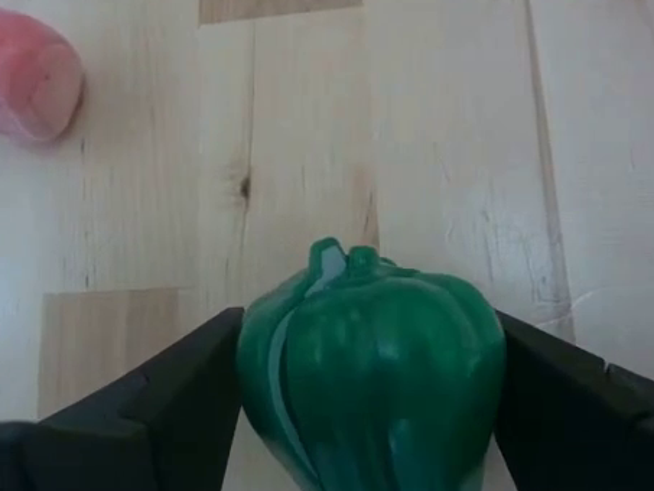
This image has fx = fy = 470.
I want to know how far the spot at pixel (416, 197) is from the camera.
About 117 mm from the camera.
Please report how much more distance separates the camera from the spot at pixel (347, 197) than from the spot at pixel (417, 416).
It's 44 mm farther away.
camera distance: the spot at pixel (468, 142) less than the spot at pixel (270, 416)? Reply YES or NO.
NO
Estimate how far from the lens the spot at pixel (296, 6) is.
I'd estimate 128 mm.
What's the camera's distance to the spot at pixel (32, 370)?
It's about 119 mm away.
